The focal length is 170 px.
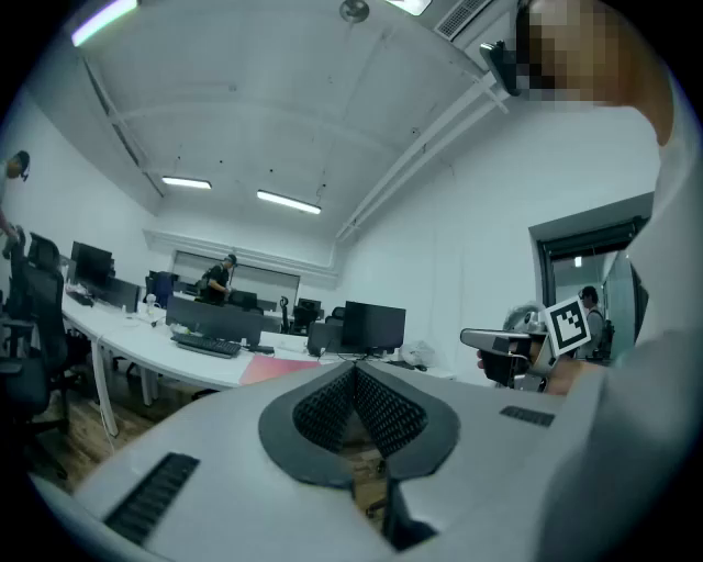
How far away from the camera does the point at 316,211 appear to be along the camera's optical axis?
9.516 ft

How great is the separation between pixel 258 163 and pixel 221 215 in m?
1.949

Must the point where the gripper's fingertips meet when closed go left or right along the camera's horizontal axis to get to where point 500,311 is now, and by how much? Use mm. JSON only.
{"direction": "right", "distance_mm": 1009}

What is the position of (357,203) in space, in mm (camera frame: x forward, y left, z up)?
(3454, -98, 1708)

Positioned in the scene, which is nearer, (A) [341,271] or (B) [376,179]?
(B) [376,179]

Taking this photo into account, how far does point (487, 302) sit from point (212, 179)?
5.088 m

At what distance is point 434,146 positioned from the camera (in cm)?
132.4

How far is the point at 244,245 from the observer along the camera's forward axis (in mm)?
3626

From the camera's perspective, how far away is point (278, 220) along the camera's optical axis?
3.950m

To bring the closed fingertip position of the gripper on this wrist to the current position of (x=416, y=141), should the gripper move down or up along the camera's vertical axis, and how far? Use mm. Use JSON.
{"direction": "up", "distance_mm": 1455}

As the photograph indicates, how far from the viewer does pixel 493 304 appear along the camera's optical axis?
971 millimetres

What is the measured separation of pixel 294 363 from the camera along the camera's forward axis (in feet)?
3.215

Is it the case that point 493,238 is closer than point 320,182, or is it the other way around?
point 493,238

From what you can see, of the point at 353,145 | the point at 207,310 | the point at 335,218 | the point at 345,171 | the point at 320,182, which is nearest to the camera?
the point at 207,310

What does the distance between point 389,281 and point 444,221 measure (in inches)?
41.98

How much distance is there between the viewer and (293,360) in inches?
40.51

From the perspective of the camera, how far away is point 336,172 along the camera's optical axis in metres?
2.687

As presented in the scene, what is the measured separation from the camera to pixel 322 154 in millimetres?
2311

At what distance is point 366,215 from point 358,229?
1040 millimetres

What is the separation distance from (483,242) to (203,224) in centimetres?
539.9

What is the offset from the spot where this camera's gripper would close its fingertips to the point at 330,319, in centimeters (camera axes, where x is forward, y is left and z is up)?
(219.4, 33.5, -50.3)

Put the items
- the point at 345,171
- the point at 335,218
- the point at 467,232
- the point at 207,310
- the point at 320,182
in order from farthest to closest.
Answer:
1. the point at 335,218
2. the point at 320,182
3. the point at 345,171
4. the point at 467,232
5. the point at 207,310

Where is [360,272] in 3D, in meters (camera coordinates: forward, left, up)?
(3.246, -0.152, 0.161)

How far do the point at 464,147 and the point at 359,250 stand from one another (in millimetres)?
2622

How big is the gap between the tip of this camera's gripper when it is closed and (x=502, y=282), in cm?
133.4

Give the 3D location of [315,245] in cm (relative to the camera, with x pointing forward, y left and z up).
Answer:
(426.2, 98.4, 94.2)

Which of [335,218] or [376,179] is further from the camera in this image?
[335,218]
